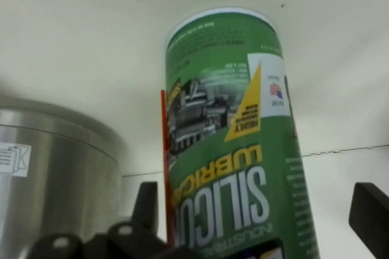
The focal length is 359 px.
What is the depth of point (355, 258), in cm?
32.5
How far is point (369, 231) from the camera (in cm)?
14.3
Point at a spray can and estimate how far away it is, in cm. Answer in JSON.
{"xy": [229, 139], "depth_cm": 14.8}
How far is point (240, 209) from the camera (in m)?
0.136
